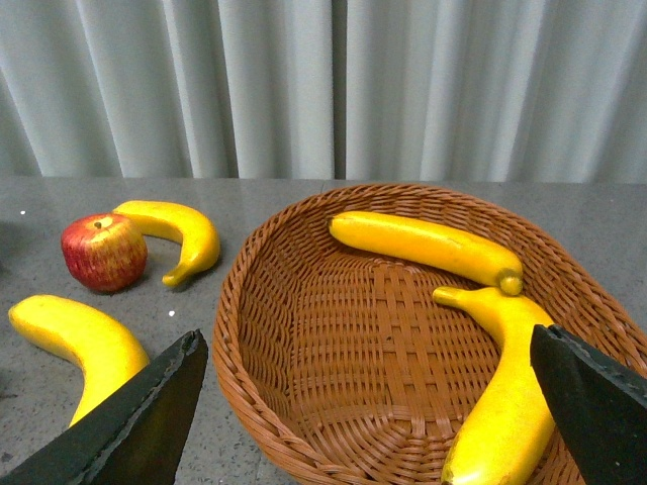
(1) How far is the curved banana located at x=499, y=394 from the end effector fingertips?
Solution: Approx. 16.6 cm
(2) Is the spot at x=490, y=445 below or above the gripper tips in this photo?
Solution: Below
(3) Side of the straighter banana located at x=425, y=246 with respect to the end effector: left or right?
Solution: Right
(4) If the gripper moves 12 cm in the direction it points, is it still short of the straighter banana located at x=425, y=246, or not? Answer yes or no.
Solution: Yes
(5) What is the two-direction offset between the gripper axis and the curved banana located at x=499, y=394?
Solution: Right: 9.1 cm, down: 11.5 cm
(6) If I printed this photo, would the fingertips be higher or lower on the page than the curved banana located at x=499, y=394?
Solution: Higher
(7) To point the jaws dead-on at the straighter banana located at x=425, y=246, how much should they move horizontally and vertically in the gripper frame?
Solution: Right: 8.4 cm, down: 11.5 cm
